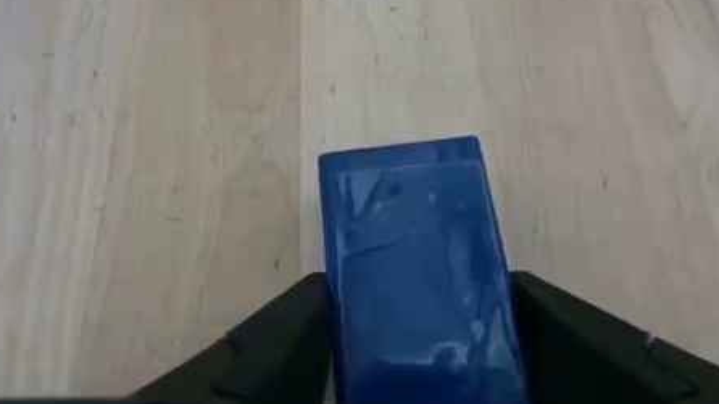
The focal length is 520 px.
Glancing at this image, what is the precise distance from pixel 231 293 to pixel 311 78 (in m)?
0.06

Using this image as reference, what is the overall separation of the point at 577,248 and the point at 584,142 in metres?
0.03

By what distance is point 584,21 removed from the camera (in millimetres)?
133

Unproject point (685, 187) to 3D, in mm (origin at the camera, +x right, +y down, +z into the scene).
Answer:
(73, -3, 114)

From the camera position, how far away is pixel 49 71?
135 millimetres

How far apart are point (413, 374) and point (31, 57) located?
127 mm

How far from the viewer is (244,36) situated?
13.7 cm

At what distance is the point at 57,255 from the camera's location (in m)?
0.12

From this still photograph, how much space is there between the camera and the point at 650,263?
107 mm

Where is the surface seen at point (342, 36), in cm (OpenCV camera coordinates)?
(-0.4, -4.3, 13.5)

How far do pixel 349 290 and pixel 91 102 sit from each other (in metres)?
0.09

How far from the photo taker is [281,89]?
0.13 m

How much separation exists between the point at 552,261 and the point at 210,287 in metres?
0.07

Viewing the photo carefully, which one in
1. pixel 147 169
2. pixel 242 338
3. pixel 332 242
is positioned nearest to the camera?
pixel 242 338

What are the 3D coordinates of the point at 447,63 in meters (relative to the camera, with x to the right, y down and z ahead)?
(0.022, -0.035, 0.130)

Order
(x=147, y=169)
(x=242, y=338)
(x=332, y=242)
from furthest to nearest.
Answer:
(x=147, y=169), (x=332, y=242), (x=242, y=338)

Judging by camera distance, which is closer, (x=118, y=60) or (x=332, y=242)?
(x=332, y=242)

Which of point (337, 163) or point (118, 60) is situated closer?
point (337, 163)

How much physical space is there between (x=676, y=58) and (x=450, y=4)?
2.29 inches

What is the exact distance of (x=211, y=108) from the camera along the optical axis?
0.421ft

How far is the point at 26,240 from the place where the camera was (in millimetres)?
117

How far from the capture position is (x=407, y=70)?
130 millimetres

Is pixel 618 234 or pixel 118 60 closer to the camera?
pixel 618 234
